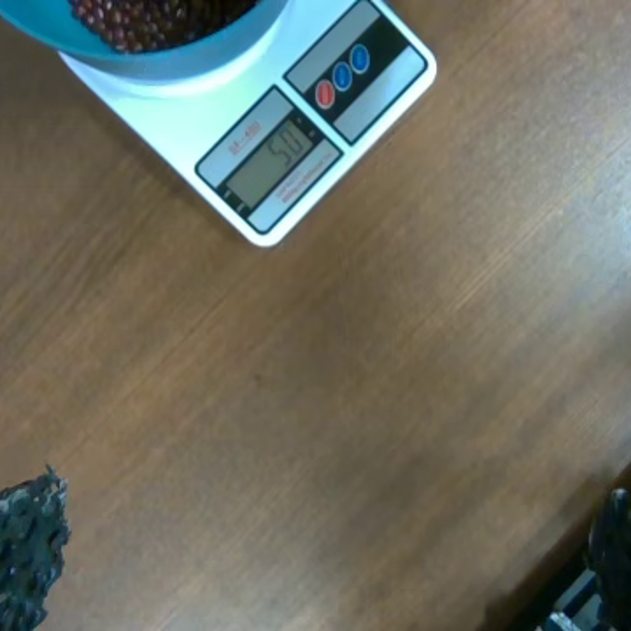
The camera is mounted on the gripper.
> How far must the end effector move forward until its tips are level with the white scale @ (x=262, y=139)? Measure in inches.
10.4 in more.
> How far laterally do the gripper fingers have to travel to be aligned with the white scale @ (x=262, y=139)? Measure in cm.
Something like 4.4 cm to the left.
